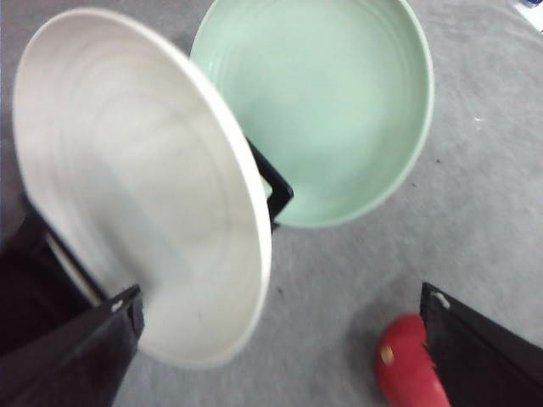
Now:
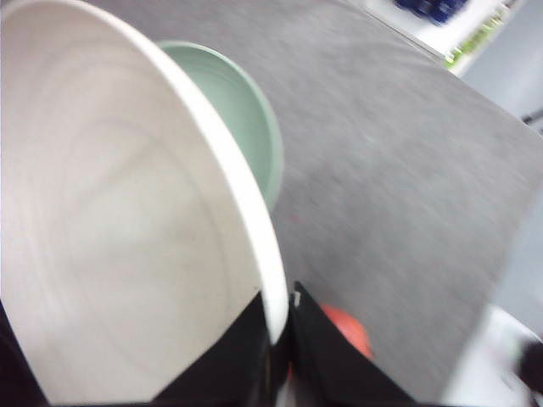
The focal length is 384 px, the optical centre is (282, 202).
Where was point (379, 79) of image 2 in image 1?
[491, 52]
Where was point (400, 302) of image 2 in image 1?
[495, 312]
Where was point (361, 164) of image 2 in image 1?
[466, 147]
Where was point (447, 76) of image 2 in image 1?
out of view
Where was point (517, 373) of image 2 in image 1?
out of view
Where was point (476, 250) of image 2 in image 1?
out of view
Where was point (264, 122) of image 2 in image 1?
[418, 80]
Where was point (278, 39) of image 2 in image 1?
out of view
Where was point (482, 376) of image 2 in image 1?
out of view
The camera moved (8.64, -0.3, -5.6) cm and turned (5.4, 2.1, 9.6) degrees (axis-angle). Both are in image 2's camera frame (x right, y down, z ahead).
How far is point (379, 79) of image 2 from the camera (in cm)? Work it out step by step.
Same point in image 1: (491, 52)
Lens distortion: small
Corrected for the turn = (491, 52) rotated by (-5.4, -2.1, -9.6) degrees = (443, 65)
Disparity in x = 443 - 379 = 64 px
Pixels from centre = 443 - 282 = 161 px
Depth = (focal length * move right - pixels from centre * move ahead) / disparity = (384 * 8.64 - 161 * (-5.6)) / 64 = (3317.76 - (-901.6)) / 64 = 4219.36 / 64 = 65.9 cm
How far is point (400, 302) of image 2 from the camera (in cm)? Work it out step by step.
Same point in image 1: (495, 312)
Lens distortion: small
Corrected for the turn = (495, 312) rotated by (-5.4, -2.1, -9.6) degrees = (501, 313)
Disparity in x = 501 - 400 = 101 px
Pixels from centre = 501 - 282 = 219 px
Depth = (focal length * move right - pixels from centre * move ahead) / disparity = (384 * 8.64 - 219 * (-5.6)) / 101 = (3317.76 - (-1226.4)) / 101 = 4544.16 / 101 = 45.0 cm
